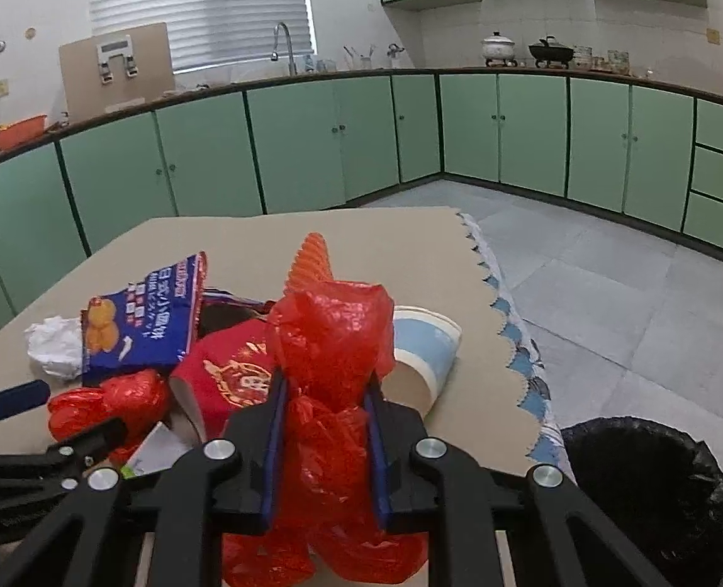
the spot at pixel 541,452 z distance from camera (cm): 18.4
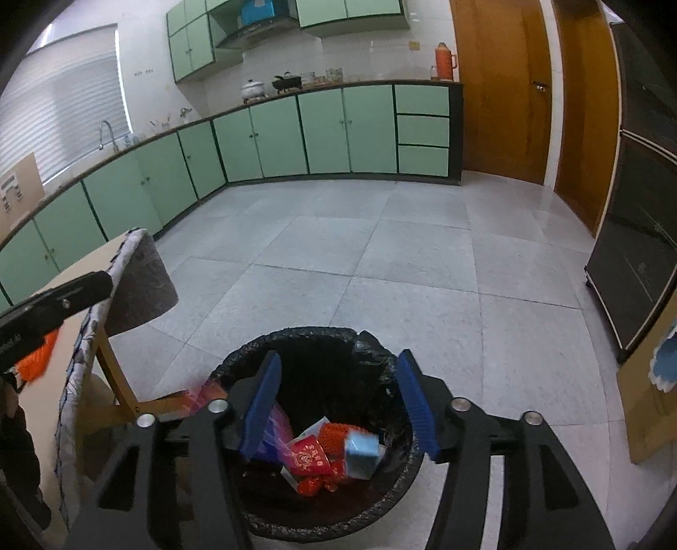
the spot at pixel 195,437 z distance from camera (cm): 5.7
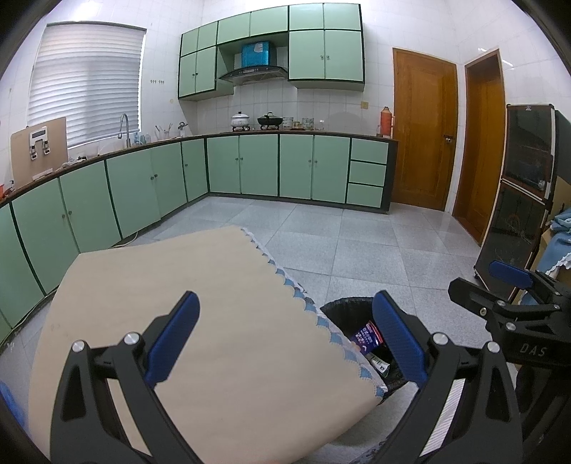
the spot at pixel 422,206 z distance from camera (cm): 247.9
